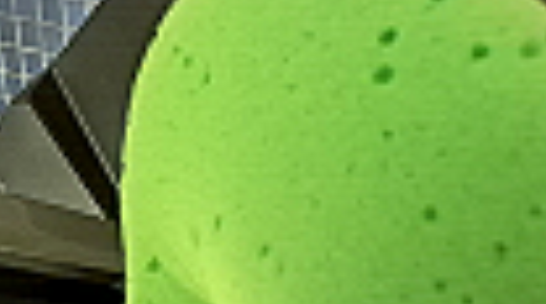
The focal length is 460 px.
The camera is separated from the point at (102, 60) by 454 millimetres.
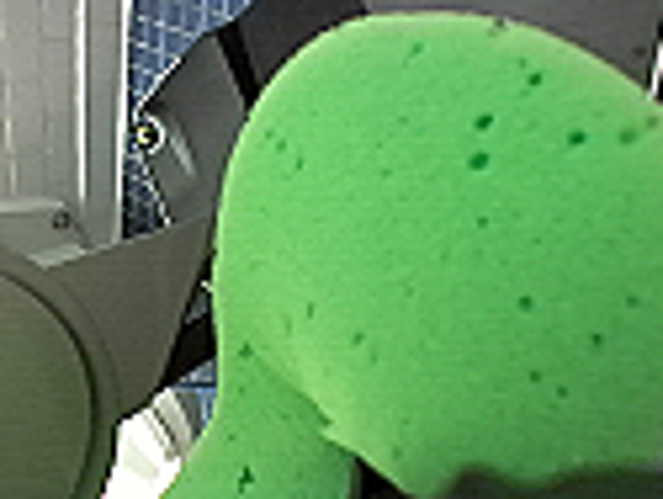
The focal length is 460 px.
The camera is separated from the point at (7, 45) by 981 millimetres.
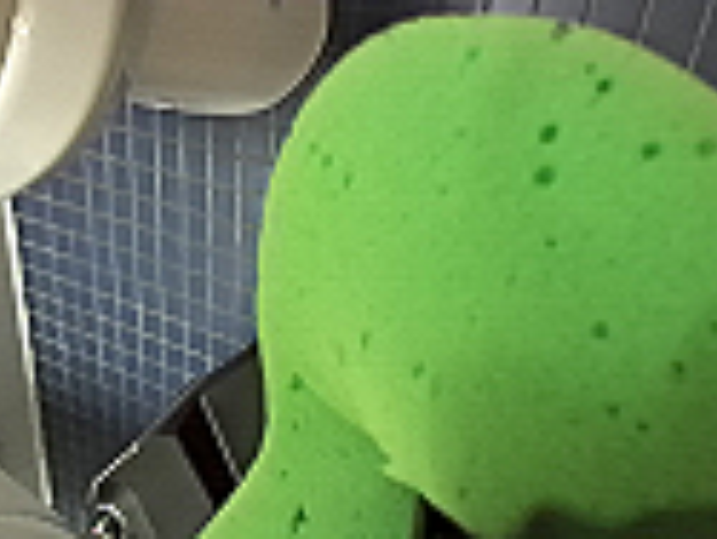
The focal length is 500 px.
The camera is separated from the dark blue small-tiled floor at (129, 260) by 897 millimetres.
